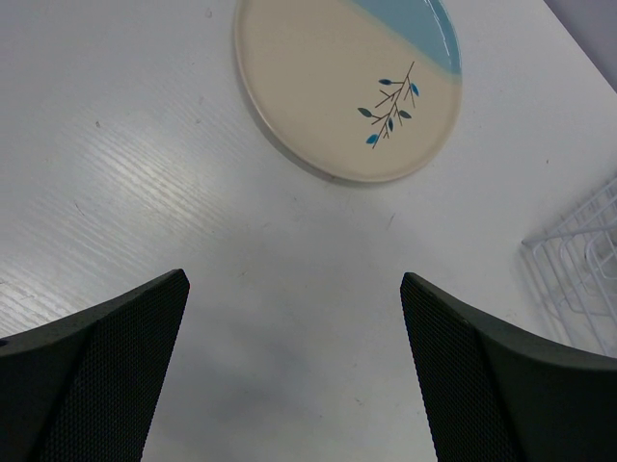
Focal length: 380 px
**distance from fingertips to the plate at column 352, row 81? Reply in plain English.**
The plate at column 352, row 81 sits 8.5 in from the gripper's fingertips.

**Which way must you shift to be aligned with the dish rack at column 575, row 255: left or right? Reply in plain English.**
Relative to my fingers, the dish rack at column 575, row 255 is on my right.

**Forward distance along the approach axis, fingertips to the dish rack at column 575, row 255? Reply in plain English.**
The axial distance from the jaws to the dish rack at column 575, row 255 is 6.2 in.

